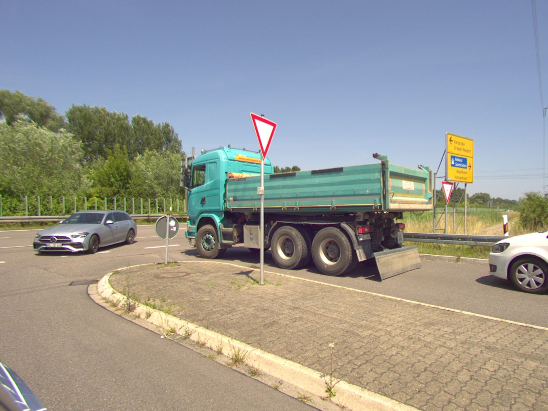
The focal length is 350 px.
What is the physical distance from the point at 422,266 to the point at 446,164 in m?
4.85

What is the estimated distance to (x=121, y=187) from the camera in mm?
28992

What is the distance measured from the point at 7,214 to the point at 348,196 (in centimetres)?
2351

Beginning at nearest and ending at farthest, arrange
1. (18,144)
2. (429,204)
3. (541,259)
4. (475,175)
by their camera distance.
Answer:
1. (541,259)
2. (429,204)
3. (475,175)
4. (18,144)

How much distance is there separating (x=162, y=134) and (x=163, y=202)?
166 feet

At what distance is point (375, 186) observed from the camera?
703cm

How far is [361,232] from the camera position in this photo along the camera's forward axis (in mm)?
7430

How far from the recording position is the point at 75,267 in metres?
9.64

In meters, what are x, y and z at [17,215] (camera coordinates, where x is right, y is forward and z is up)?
(-15.88, 22.53, -0.61)

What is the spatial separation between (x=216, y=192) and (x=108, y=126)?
62.0m

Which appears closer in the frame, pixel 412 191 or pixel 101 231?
pixel 412 191

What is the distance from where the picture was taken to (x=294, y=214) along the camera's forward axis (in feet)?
30.7

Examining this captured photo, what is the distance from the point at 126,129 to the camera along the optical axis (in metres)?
69.2

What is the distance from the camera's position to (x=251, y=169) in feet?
37.5

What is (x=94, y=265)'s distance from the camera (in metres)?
9.84

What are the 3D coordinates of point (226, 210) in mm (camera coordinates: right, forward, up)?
(-1402, 10502, -141)

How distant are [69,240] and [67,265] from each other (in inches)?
106

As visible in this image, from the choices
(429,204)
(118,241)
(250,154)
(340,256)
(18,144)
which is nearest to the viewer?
(340,256)

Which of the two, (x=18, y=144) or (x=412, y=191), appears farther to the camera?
(x=18, y=144)

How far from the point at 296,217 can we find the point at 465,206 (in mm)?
6948

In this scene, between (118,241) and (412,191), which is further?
(118,241)

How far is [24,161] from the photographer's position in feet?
78.4

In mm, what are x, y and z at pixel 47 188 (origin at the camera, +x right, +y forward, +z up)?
(-15441, 24703, 1137)
